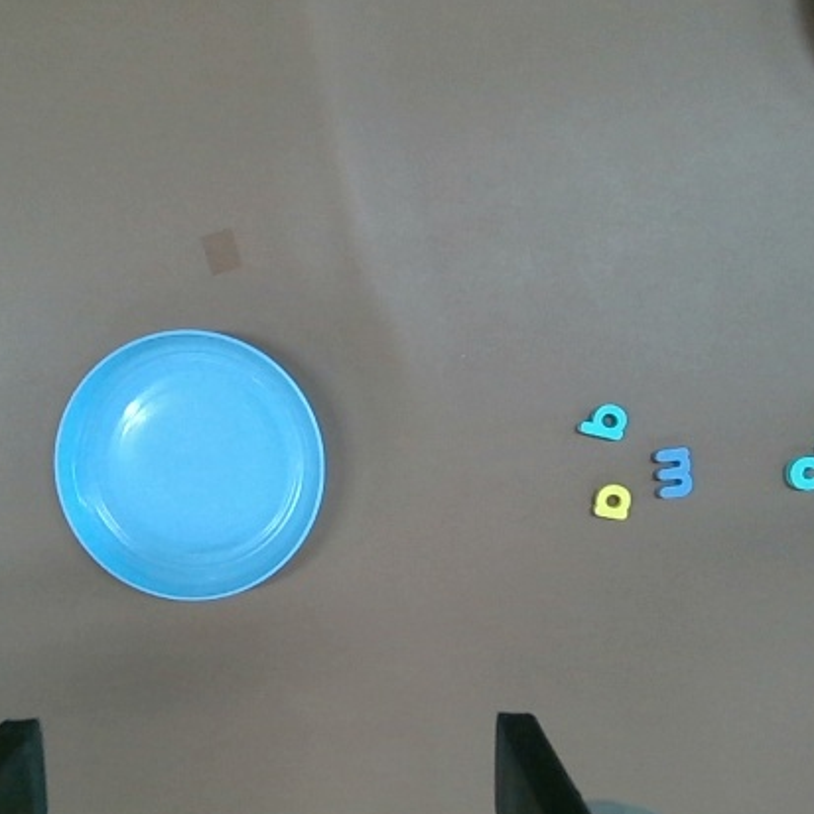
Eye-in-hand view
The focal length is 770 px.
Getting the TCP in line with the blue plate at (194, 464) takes three inches left and zero inches up.
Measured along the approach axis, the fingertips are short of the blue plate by sixteen inches.
